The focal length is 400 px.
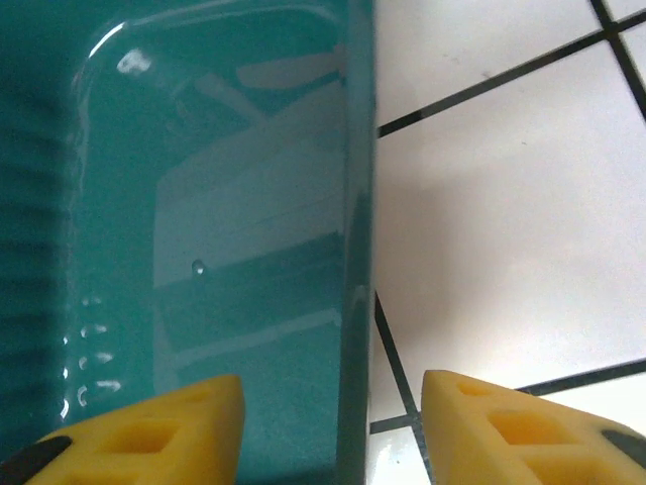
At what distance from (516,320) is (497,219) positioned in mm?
34

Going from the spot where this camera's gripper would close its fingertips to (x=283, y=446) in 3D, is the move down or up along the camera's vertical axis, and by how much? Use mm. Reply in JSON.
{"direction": "down", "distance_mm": 40}

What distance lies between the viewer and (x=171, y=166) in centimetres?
17.2

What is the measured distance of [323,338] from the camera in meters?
0.15

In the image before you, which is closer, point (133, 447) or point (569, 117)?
point (133, 447)

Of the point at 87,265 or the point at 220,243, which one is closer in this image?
the point at 220,243

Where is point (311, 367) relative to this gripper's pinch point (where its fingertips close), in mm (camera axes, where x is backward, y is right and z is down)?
(-54, -6, 10)

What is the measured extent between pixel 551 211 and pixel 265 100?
0.11 meters

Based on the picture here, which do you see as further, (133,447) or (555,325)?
(555,325)

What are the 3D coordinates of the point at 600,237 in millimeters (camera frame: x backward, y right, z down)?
(-123, 87, -3)

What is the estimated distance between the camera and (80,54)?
186 mm

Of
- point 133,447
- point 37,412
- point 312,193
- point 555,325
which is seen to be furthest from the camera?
point 37,412

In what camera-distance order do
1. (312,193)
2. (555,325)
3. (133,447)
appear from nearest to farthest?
(133,447), (555,325), (312,193)

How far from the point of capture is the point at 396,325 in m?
0.14

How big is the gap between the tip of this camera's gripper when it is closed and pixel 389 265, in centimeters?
6.1

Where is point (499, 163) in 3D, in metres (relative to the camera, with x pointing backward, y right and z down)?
(-0.133, 0.059, -0.028)

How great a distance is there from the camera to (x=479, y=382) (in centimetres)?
8.1

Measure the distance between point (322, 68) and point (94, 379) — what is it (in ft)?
0.55

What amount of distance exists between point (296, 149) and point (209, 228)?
4.8 cm

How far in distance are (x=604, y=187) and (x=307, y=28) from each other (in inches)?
4.72

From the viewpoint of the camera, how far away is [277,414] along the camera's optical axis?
5.92 inches

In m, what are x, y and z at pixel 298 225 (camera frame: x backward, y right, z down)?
(-0.152, -0.009, -0.008)

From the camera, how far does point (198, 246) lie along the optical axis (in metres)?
0.17

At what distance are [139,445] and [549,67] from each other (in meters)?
0.15

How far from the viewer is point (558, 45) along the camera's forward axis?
0.423 feet

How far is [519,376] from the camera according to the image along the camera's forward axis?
0.13 meters

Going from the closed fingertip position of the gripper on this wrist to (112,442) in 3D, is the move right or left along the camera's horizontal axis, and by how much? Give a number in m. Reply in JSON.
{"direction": "left", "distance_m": 0.036}
